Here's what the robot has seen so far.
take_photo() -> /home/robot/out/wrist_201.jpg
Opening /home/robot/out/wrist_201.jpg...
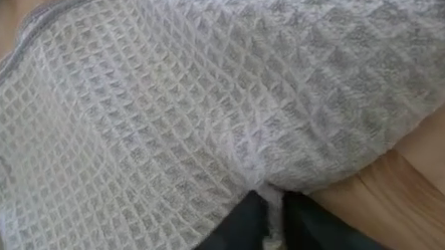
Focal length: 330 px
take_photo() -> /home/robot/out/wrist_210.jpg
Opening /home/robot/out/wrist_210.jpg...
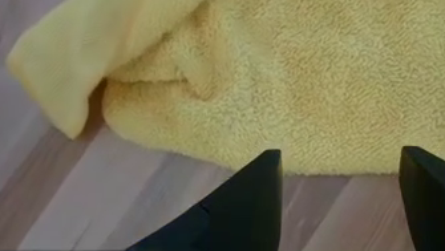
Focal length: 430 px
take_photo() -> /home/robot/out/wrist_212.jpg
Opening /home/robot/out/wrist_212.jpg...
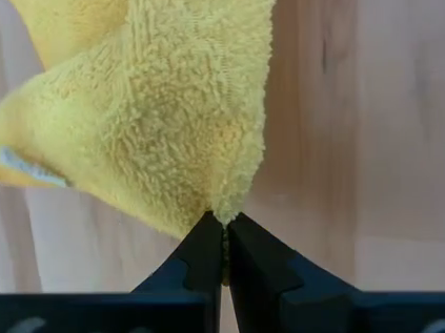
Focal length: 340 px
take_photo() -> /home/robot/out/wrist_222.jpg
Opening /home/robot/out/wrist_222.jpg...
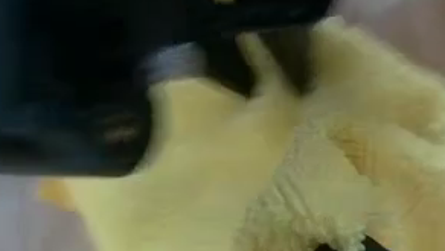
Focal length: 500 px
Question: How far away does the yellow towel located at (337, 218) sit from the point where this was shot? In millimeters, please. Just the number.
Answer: 99

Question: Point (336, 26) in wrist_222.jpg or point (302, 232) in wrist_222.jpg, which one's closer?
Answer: point (302, 232) in wrist_222.jpg

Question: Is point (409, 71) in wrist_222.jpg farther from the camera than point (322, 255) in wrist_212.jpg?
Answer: Yes

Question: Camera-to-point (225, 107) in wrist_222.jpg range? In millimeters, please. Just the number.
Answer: 206

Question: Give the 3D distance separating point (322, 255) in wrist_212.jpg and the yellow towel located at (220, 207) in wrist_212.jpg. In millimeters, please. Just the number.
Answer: 52

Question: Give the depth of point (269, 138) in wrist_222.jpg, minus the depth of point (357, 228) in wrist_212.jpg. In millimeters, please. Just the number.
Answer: 69

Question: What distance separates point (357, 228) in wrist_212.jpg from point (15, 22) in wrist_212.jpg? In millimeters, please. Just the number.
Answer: 188

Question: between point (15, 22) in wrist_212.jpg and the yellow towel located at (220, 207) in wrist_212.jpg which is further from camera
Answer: point (15, 22) in wrist_212.jpg

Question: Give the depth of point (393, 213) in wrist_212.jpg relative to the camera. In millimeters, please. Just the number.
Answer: 120

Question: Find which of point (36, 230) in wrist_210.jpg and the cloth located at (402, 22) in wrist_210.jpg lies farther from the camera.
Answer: point (36, 230) in wrist_210.jpg

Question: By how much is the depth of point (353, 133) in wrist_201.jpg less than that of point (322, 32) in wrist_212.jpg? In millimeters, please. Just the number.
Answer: 36

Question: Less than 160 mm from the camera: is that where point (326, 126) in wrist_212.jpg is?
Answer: Yes

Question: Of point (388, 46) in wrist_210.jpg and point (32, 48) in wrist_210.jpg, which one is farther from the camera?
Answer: point (32, 48) in wrist_210.jpg

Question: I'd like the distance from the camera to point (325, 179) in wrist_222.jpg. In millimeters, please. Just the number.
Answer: 109

